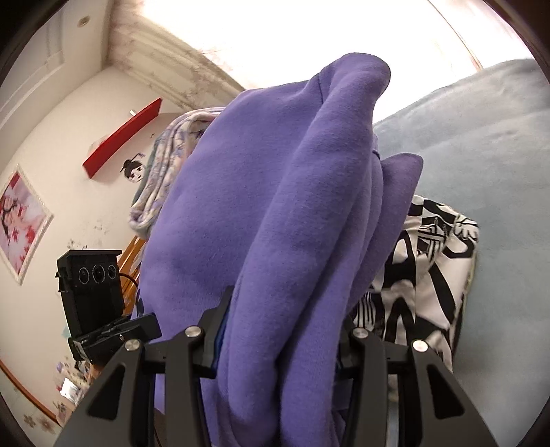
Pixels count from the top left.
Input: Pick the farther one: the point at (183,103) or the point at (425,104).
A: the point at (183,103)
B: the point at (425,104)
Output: A
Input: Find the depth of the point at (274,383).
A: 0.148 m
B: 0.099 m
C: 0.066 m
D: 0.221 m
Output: C
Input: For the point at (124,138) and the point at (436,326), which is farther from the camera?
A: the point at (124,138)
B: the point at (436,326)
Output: A
